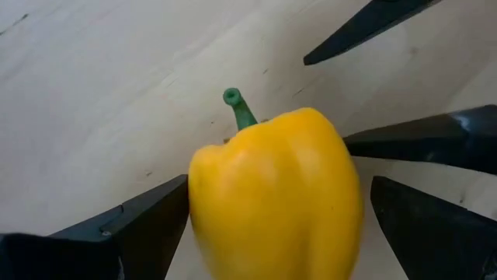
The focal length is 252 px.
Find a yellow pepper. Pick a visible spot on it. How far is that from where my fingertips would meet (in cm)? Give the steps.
Where the fingertips would meet: pixel (274, 186), depth ≈ 11.0 cm
Yellow pepper: pixel (271, 193), depth ≈ 8.4 cm
Forward = object depth − fingertip depth = 8.4 − 11.0 = -2.6 cm
Right of the fingertips ≈ -0.3 cm
Down from the fingertips ≈ -0.2 cm
Distance = √(forward² + right² + down²) = √((-2.6)² + (-0.3)² + (-0.2)²) = 2.6 cm
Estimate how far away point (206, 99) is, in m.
0.150
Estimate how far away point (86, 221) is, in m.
0.065
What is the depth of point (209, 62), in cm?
15.1
